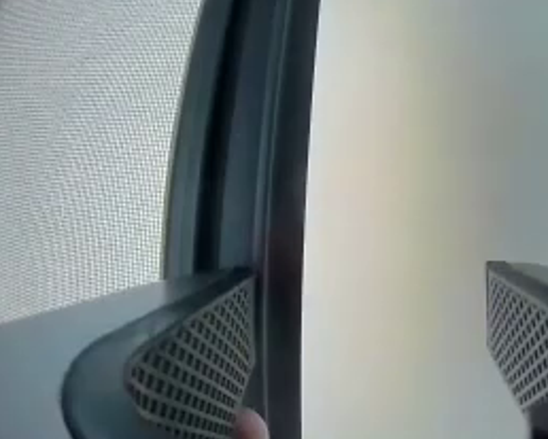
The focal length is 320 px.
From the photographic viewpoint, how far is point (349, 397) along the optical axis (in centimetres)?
18.9

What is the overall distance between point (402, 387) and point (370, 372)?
22 millimetres

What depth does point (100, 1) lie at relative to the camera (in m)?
0.211

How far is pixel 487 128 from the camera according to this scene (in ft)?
0.540

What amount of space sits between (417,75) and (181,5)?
17.2 centimetres

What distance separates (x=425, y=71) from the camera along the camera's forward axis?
0.556 feet

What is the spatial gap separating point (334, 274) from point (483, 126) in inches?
5.11

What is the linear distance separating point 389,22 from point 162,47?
0.511 ft

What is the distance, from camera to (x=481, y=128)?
165 mm

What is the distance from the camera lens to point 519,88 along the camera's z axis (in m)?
0.158

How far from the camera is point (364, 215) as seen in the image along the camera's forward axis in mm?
182

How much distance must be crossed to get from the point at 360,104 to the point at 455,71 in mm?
69

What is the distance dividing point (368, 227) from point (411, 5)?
153 millimetres

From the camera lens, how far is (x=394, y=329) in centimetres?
18.2

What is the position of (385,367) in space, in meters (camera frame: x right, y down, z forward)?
(0.060, 0.090, 0.184)

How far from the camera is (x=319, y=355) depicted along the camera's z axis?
19.0 cm

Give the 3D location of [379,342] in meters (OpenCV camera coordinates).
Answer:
(0.057, 0.074, 0.184)

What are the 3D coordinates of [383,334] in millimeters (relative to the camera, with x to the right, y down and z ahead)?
(59, 69, 183)
